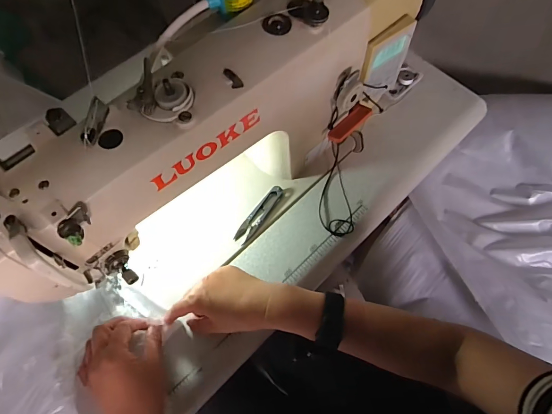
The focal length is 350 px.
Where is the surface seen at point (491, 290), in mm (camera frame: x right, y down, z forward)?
(414, 161, 644)

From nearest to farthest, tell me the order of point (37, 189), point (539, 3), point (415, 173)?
1. point (37, 189)
2. point (415, 173)
3. point (539, 3)

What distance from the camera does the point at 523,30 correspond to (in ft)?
2.55

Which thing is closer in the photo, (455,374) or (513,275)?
(455,374)

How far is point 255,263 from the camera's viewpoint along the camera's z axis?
19.38 inches

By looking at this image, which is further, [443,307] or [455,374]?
[443,307]

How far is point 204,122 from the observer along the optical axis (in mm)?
334

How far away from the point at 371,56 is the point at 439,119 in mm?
214

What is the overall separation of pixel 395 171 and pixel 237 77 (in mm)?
309

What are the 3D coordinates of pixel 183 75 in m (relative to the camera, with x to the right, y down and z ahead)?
(-0.088, -0.125, 0.348)

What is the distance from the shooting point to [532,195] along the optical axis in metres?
0.74

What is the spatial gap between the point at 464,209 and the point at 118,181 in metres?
0.71

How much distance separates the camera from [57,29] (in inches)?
68.54

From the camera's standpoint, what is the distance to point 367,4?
39.4 centimetres

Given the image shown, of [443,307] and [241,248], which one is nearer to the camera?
[241,248]

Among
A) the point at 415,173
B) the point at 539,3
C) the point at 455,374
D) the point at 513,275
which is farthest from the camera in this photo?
the point at 539,3

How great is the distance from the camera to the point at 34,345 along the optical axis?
428 mm

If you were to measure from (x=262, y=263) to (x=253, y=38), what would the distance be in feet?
0.92

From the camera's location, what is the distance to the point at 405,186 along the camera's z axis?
21.66 inches

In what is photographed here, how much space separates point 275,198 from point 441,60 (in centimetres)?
81.0

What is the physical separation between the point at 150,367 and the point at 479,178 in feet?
2.65

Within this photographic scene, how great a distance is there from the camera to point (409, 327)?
37.2 centimetres

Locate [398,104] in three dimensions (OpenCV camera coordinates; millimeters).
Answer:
(214, -176, 608)
